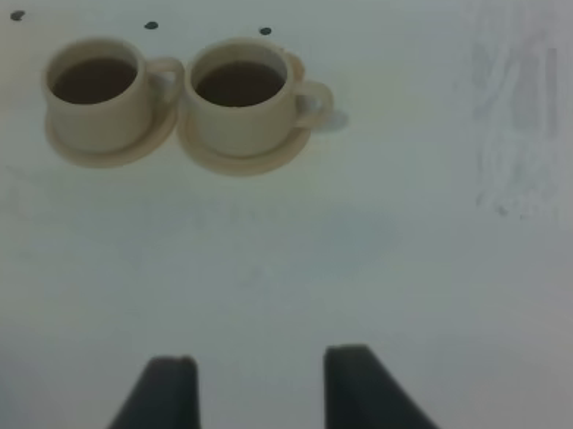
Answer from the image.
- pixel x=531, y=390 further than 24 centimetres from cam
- Yep.
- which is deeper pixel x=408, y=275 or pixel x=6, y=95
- Pixel x=6, y=95.
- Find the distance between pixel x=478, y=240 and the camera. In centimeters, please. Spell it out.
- Thirty-nine centimetres.
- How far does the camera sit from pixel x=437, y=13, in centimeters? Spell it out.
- Forty-eight centimetres.
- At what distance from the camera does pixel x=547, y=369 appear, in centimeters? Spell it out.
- Thirty-six centimetres.
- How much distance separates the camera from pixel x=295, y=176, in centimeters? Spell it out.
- Forty-two centimetres.
